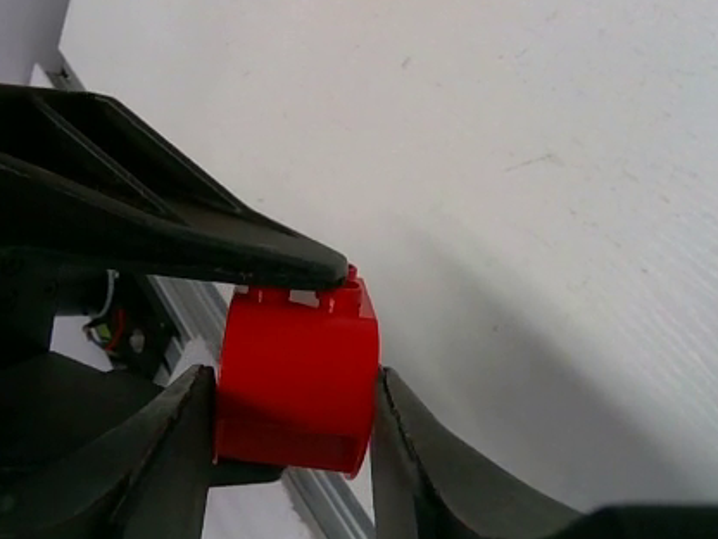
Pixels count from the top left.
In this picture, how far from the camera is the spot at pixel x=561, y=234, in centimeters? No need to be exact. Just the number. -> 29
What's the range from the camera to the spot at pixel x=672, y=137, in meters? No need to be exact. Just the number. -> 0.26
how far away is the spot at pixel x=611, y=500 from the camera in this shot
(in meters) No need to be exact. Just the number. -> 0.27
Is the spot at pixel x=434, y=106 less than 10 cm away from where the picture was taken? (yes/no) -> no
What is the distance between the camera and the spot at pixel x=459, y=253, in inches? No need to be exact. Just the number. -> 13
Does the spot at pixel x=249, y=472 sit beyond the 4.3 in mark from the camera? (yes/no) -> yes
